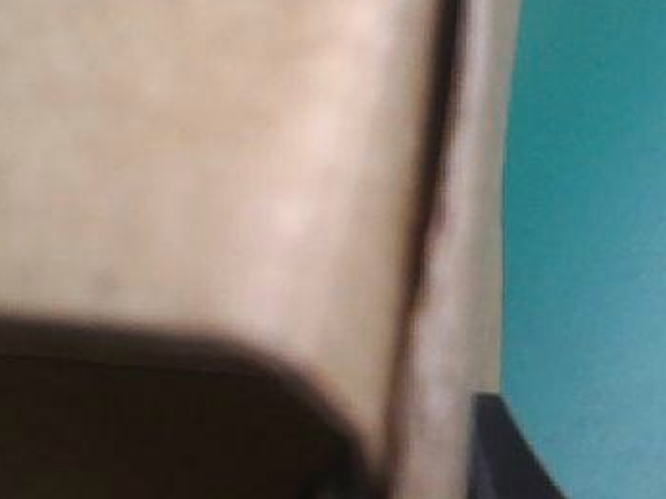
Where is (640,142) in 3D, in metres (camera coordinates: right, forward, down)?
(0.099, 0.297, -0.034)

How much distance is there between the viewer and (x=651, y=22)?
334 mm

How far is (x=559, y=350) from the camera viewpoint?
25.3 cm

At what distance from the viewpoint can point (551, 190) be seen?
0.288m

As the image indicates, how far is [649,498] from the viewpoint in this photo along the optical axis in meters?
0.225

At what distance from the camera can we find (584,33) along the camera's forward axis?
1.095ft

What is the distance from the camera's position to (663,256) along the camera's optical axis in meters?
0.268

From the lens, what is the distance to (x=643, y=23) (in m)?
0.334

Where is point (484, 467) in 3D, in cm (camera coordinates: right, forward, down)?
(1.6, 9.7, 2.2)

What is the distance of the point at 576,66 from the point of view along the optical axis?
32.3 cm

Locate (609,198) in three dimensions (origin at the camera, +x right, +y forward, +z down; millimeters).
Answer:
(85, 284, -16)

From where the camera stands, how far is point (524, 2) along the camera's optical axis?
348 millimetres
